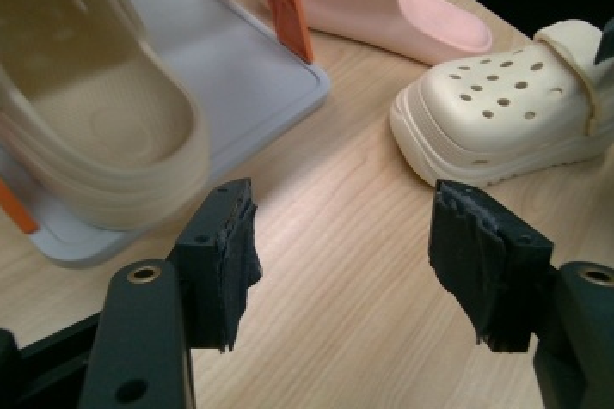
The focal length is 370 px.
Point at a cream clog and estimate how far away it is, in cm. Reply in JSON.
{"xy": [504, 114], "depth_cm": 26.0}
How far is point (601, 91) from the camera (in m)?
0.262
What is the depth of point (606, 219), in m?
0.330
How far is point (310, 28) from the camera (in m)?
0.356
